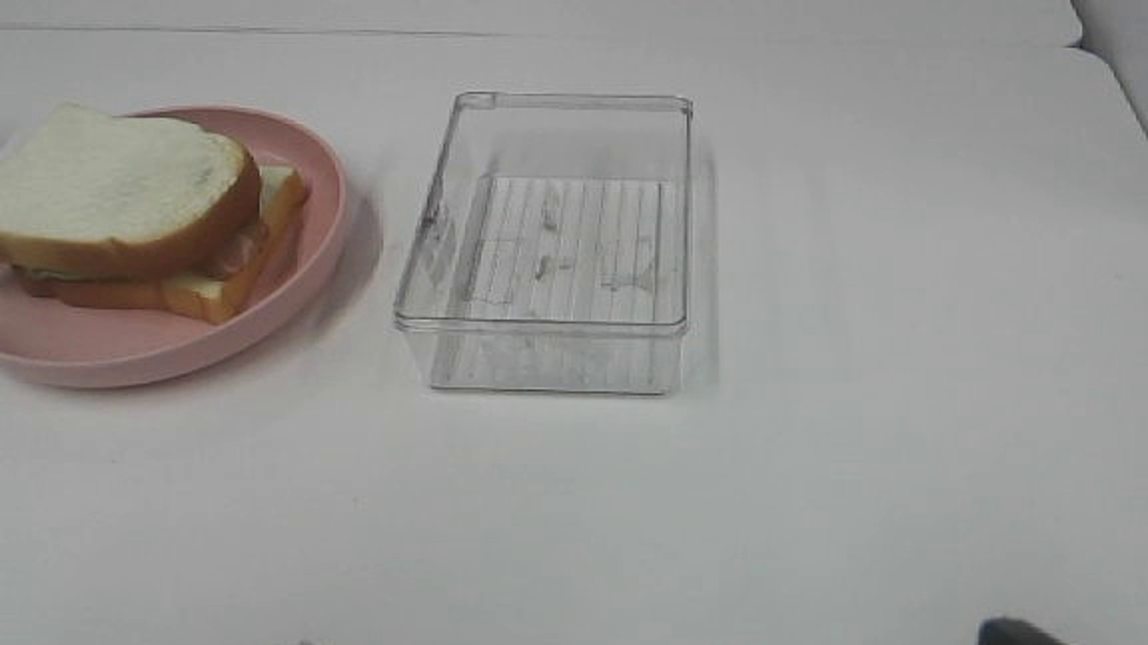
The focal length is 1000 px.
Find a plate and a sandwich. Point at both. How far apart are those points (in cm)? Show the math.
Plate: at (60, 344), depth ≈ 49.3 cm
Sandwich: at (126, 210), depth ≈ 47.9 cm
Gap across the image ≈ 7.4 cm
Depth gap = 49.3 - 47.9 = 1.4 cm
Distance = √(gap across the image² + depth gap²) = √(7.4² + 1.4²) = 7.5 cm
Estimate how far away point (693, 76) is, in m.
0.66
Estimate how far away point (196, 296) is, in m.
0.49
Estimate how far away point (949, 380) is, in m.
0.48
